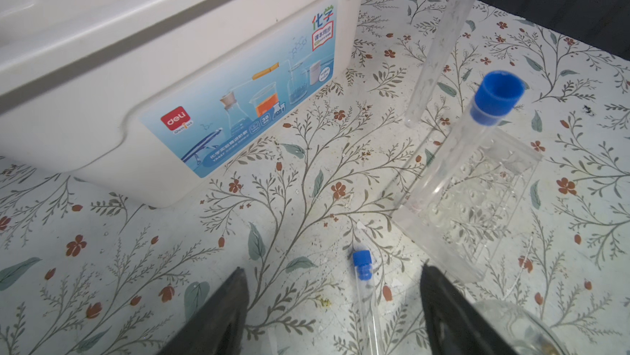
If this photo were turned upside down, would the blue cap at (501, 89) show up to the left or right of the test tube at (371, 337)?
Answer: left
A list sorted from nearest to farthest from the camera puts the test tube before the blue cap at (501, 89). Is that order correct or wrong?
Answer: wrong
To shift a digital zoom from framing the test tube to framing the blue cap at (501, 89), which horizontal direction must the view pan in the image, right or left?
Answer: right
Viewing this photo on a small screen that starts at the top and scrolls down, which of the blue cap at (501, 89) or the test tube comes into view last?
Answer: the test tube
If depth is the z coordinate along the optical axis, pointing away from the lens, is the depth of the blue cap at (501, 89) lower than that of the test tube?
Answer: yes
